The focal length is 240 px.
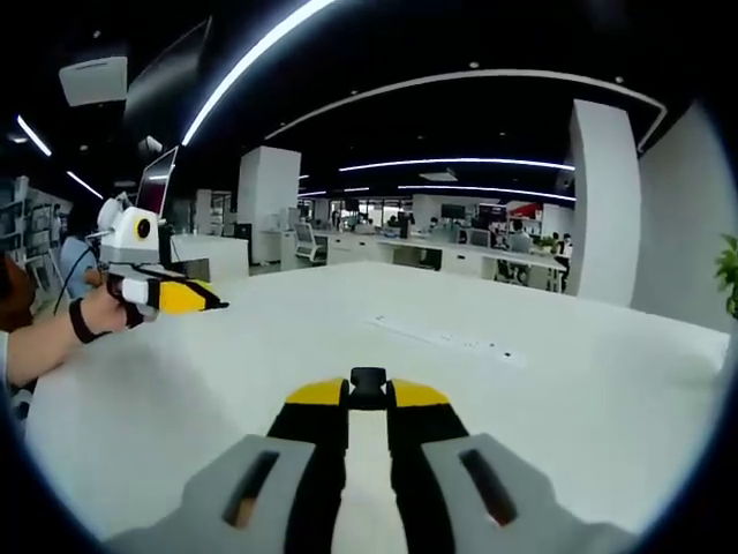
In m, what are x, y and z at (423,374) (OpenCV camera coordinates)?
(0.067, 0.115, 0.271)

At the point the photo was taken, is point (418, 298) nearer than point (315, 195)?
Yes

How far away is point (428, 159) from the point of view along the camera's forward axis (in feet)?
14.957

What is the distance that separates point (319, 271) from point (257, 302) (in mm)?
370

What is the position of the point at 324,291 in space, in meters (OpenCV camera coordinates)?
(-0.107, 0.034, 0.601)

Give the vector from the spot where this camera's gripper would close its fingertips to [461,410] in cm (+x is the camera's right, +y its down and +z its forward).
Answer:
(8.2, 7.6, 7.6)

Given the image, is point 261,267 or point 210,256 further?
point 261,267

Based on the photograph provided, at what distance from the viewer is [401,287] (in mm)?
684

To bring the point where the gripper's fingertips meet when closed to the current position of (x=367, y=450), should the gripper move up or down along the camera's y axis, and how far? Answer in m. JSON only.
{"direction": "down", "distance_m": 0.082}

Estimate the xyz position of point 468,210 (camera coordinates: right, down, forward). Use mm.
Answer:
(2260, -1504, 4996)

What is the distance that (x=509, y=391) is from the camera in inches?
8.79

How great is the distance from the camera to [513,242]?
3323 mm

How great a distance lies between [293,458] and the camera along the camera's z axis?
6.0 cm

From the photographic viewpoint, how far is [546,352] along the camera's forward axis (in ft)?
0.990

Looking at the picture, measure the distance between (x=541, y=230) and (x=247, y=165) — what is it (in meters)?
6.597

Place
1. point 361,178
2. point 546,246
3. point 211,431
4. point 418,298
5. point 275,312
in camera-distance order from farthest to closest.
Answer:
point 361,178, point 546,246, point 418,298, point 275,312, point 211,431

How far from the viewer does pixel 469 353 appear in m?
0.318

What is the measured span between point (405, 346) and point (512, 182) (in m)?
5.635

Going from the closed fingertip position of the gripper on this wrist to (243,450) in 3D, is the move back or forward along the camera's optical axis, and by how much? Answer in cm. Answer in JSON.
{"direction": "back", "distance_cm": 6.8}

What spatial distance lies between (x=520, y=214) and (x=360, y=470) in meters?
5.771

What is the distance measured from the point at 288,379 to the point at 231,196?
6.113 metres

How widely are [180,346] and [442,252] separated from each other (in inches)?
94.37

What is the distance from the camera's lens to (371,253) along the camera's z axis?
299.0 cm

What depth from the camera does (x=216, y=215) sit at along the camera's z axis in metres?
5.019

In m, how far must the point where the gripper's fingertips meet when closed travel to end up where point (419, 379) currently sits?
0.155

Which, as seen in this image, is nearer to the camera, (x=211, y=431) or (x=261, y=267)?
(x=211, y=431)

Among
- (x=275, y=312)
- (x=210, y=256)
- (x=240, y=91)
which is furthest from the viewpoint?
(x=240, y=91)
